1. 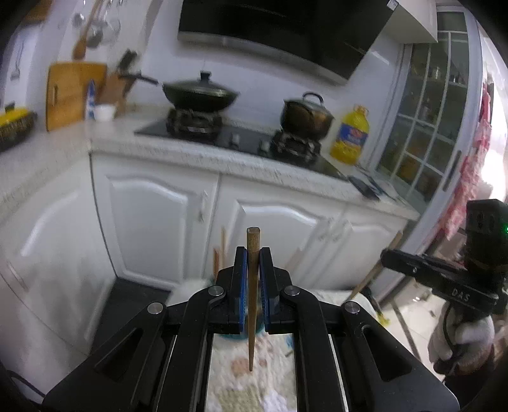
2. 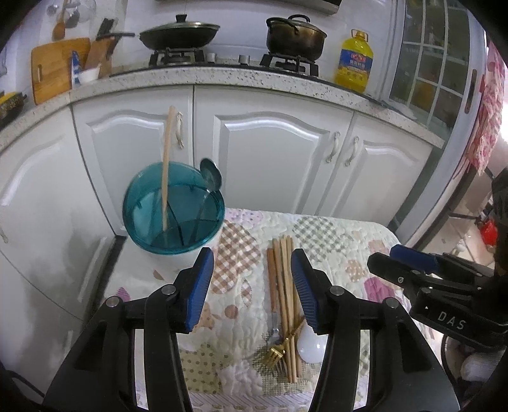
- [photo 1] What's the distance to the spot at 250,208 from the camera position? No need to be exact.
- About 24 inches.
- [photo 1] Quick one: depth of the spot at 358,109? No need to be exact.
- About 34 inches.
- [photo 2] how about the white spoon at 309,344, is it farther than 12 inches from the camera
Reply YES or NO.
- NO.
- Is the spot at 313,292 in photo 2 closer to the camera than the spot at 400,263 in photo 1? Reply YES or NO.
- YES.
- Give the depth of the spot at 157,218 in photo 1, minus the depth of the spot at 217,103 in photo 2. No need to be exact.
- 6 inches.
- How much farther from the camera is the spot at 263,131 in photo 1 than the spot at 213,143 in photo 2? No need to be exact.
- 19 inches.
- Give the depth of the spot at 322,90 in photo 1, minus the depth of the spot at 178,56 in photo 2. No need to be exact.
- 14 inches.
